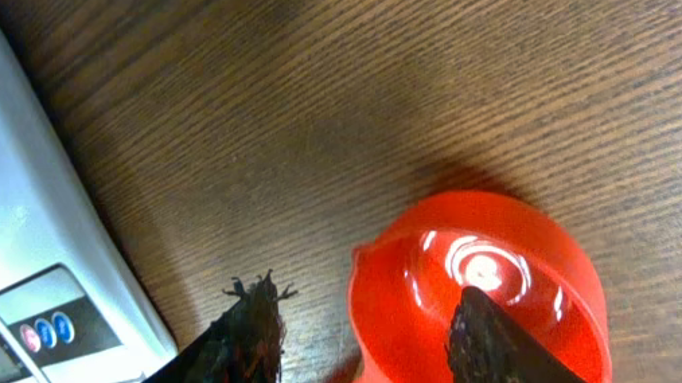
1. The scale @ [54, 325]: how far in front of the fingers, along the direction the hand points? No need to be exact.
0.06 metres
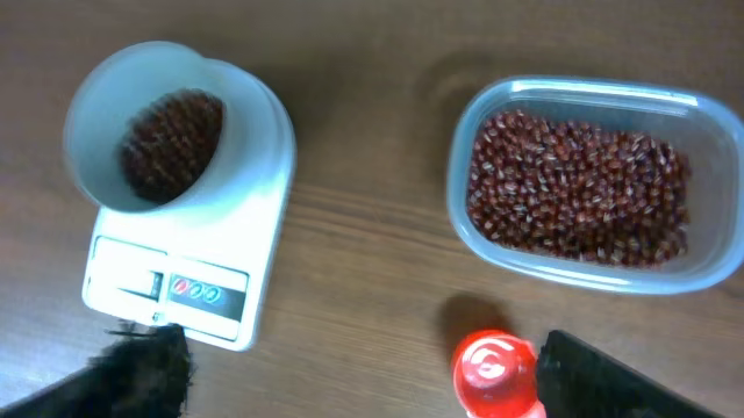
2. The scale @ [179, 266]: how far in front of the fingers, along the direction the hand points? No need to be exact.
0.18 metres
